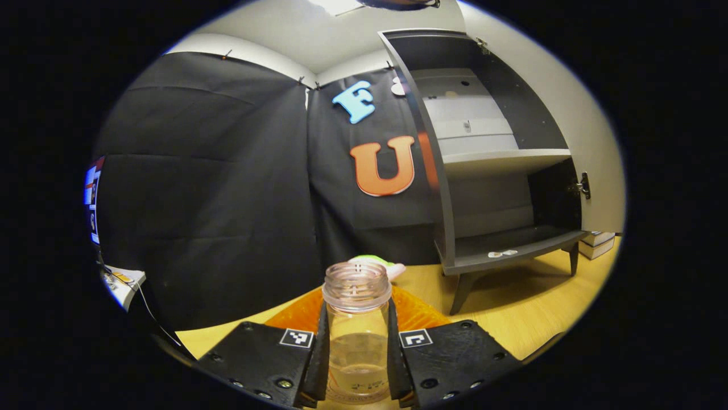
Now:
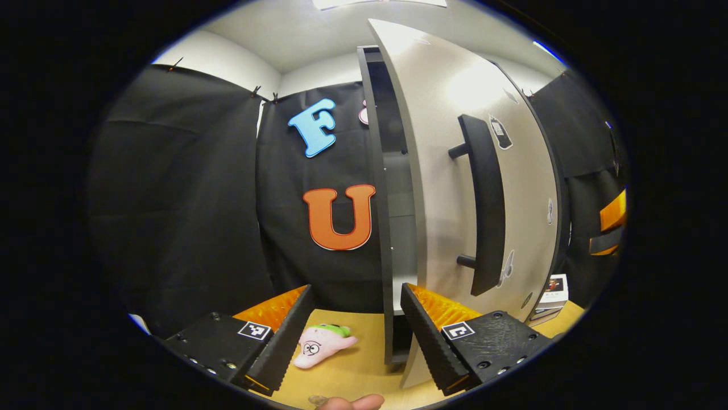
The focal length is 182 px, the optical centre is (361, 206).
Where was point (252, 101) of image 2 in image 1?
[299, 87]
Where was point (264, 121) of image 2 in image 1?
[311, 102]
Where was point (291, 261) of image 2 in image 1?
[338, 213]
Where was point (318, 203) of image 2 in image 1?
[364, 155]
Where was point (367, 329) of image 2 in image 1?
[414, 279]
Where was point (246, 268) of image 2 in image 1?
[292, 221]
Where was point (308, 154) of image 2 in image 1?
[352, 120]
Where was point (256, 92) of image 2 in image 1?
[300, 81]
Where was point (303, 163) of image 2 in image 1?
[349, 129]
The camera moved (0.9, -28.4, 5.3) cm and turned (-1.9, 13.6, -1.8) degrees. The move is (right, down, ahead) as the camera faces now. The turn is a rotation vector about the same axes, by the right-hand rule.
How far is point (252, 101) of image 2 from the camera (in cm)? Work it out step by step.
Same point in image 1: (299, 87)
Lens distortion: too large to triangulate
Estimated depth ~ 70.6 cm
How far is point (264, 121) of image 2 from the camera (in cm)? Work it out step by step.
Same point in image 1: (311, 102)
Lens distortion: too large to triangulate
Estimated depth ~ 81.7 cm
